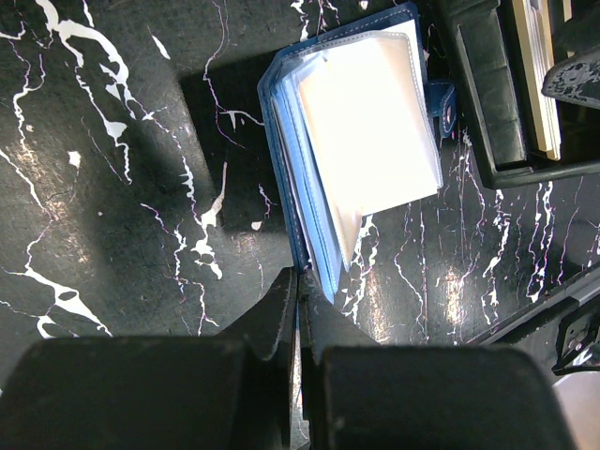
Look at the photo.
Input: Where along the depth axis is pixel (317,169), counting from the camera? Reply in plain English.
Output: Estimated at 5.2 inches.
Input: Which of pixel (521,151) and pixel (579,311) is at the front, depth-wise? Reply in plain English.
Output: The closer one is pixel (521,151).
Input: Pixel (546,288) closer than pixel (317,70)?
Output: No
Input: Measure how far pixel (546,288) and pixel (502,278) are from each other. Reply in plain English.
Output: The distance is about 3.2 inches.
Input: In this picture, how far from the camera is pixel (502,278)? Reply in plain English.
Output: The depth is 12.8 inches.
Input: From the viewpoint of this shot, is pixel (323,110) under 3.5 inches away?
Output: No
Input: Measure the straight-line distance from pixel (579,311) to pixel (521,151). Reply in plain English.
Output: I'd say 12.2 inches.
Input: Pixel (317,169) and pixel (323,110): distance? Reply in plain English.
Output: Roughly 0.9 inches in a straight line.
